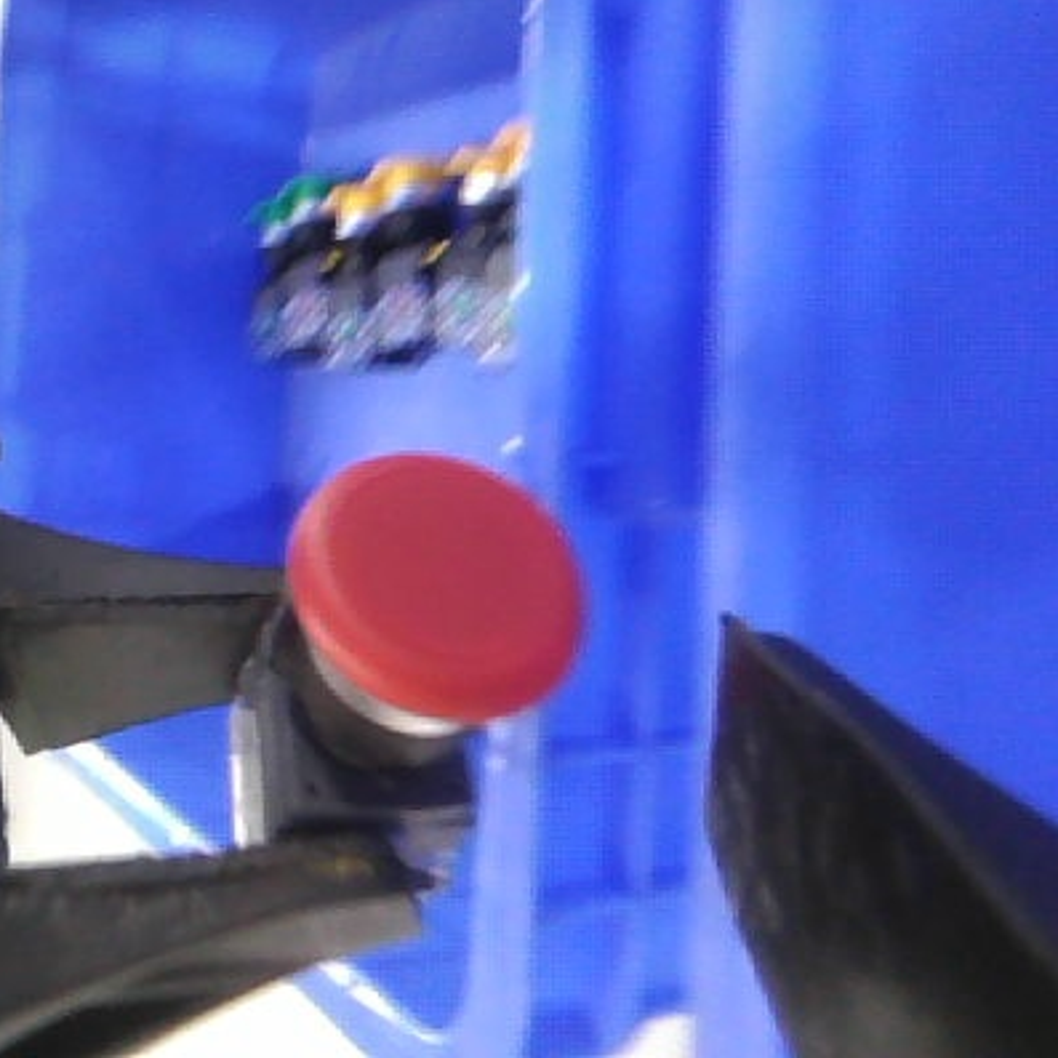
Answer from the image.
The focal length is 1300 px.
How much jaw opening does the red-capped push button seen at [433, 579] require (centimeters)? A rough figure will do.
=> approx. 3 centimeters
